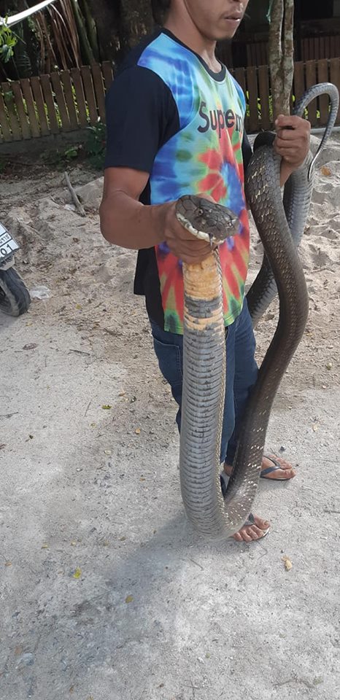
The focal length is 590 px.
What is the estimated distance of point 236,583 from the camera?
2.10 metres

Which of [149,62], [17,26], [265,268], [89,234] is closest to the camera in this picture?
[149,62]

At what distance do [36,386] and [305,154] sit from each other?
2.14 metres

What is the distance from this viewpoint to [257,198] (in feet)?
6.12

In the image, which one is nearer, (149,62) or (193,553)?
(149,62)

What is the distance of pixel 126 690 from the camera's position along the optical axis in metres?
1.82

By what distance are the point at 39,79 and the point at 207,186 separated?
6472 millimetres

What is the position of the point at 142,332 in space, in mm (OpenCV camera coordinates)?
(-174, -114, 3768)

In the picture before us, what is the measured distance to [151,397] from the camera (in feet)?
10.4

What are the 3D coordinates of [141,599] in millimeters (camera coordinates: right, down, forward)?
(-101, 879, 2084)

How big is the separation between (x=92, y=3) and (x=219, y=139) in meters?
4.82

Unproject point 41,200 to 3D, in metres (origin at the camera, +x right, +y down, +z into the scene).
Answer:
(-1.21, -1.41, 5.55)

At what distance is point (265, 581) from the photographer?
2.10 m

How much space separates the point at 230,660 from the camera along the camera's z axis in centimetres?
185

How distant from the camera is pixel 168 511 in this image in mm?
2459

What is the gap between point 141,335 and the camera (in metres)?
3.74

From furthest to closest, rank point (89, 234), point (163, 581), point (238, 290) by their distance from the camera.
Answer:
point (89, 234) > point (163, 581) > point (238, 290)

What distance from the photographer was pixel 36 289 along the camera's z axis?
4426 millimetres

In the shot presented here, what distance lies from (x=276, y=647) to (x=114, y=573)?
2.13 ft

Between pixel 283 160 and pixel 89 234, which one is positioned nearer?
pixel 283 160

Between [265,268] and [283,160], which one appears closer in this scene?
[283,160]

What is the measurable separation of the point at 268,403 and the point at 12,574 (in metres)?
1.19

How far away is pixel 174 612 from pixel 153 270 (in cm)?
118
